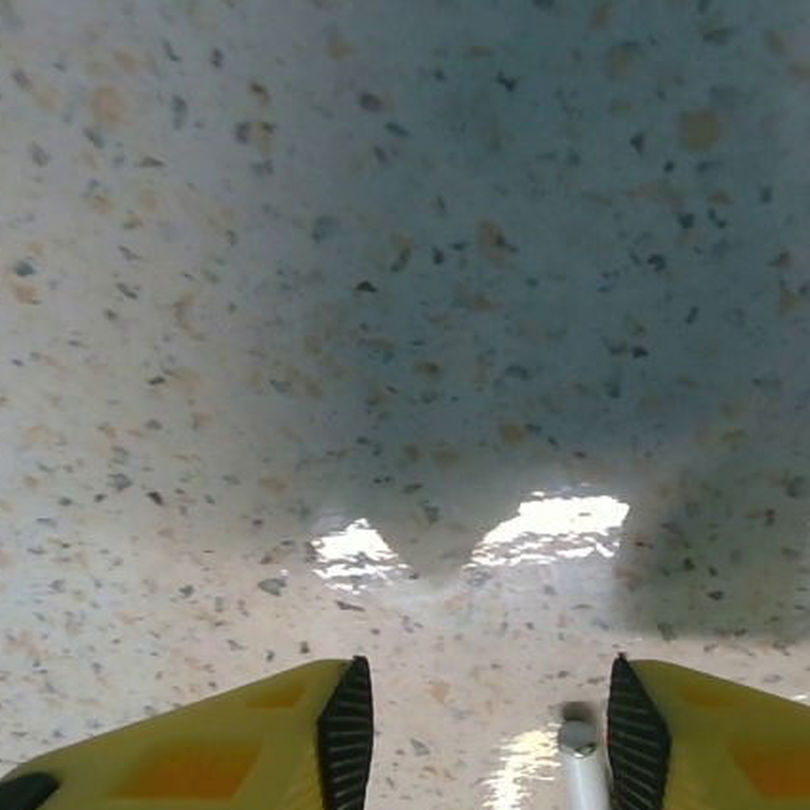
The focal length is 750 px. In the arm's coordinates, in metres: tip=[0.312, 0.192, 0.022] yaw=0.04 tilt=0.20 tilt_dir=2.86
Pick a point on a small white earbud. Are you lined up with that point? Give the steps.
Small white earbud: pixel (582, 795)
Where the gripper would land: (506, 626)
Gap right in the picture: about 0.012 m
Gap up in the picture: about -0.031 m
Picture right, in the arm's axes = (cos(yaw), sin(yaw)) = (cos(0.04), sin(0.04)) = (0.999, 0.040)
Picture up, in the arm's axes = (-sin(yaw), cos(yaw)) = (-0.040, 0.999)
Move = gap right * picture right + gap up * picture up = 0.012 * (0.999, 0.040) + (-0.031) * (-0.040, 0.999) = (0.013, -0.030) m
New position = tip + move = (0.312, 0.192) + (0.013, -0.030) = (0.325, 0.162) m
Length of the move = sqrt(0.013^2 + (-0.030)^2) = 0.033 m
Lined up (within 0.02 m)? 0.033 >= 0.02, so no
